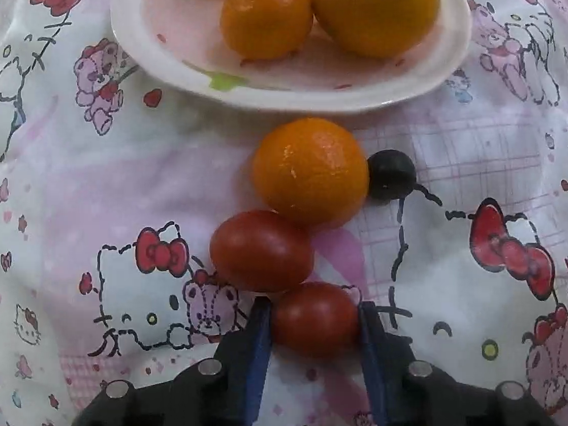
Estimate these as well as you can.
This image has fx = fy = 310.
Which way the red tomato at column 315, row 318 moves to reach the white plate at column 159, row 41, left or right in the image: left.
Vertical direction in the photo, the white plate at column 159, row 41 to the red tomato at column 315, row 318: down.
For the dark grape versus the red tomato at column 315, row 318 in the camera frame, the vertical direction is up.
Moving the white plate at column 159, row 41 over to the dark grape requires a horizontal shift in the frame to the right.
